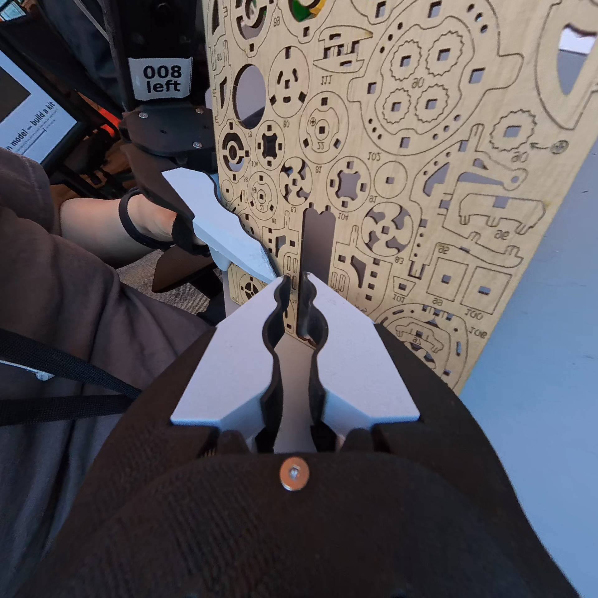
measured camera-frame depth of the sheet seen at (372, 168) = 10.1 centimetres
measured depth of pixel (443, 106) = 8.1 centimetres
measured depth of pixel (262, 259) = 15.1 centimetres
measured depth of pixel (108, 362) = 20.0 centimetres
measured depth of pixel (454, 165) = 8.4 centimetres
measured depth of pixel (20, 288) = 18.1 centimetres
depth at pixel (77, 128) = 56.1 centimetres
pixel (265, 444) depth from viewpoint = 14.7 centimetres
